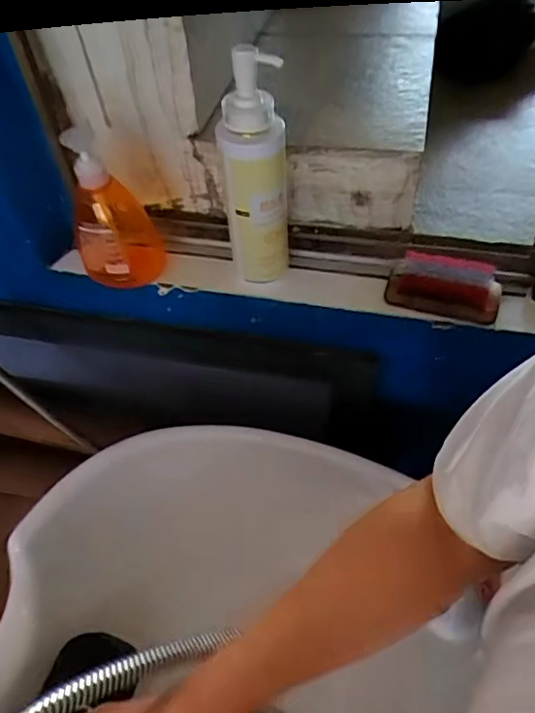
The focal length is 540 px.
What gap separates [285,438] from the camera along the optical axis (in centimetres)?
64.0

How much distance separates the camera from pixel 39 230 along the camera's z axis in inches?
24.97

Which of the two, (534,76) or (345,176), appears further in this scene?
(534,76)

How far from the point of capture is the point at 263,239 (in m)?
0.54

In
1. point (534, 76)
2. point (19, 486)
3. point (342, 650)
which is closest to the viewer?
point (342, 650)

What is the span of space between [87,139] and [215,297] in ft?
0.78

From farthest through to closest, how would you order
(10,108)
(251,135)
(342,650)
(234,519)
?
1. (234,519)
2. (10,108)
3. (251,135)
4. (342,650)

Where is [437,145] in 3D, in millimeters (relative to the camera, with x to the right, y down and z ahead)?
(289, -358, 922)

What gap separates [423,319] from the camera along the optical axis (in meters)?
0.57

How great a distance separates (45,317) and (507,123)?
0.94 metres

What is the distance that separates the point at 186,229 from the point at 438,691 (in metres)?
0.57

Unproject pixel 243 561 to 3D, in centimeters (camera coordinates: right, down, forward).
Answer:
(-2.9, 24.8, 65.8)

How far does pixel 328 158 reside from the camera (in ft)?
1.94

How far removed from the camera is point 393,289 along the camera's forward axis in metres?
0.57

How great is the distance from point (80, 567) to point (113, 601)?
0.192 ft

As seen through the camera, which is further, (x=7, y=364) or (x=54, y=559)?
(x=7, y=364)

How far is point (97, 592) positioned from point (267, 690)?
0.36 m

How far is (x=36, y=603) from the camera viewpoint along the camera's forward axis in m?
0.58

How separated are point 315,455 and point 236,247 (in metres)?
0.26

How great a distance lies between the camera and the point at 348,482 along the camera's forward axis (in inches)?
24.91

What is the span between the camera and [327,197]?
64.0 centimetres

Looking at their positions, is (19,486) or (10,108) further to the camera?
(19,486)

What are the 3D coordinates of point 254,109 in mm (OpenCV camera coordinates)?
(-11, -216, 477)
